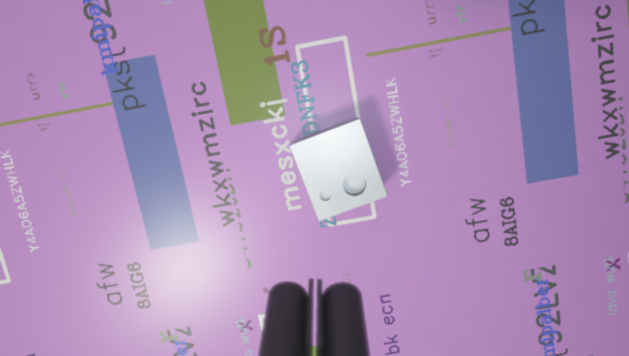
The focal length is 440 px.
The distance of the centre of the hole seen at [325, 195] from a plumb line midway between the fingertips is 0.020 m.
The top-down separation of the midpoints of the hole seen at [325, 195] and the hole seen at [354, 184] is 0.025 m.
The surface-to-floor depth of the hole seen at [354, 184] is 0.010 m.
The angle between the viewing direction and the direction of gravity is 10 degrees.
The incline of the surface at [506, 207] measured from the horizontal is 0 degrees.
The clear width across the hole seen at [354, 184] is 0.019 m.
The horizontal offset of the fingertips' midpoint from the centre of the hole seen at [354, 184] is 0.032 m.
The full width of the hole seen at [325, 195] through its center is 0.010 m.
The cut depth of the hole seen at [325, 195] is 0.005 m.
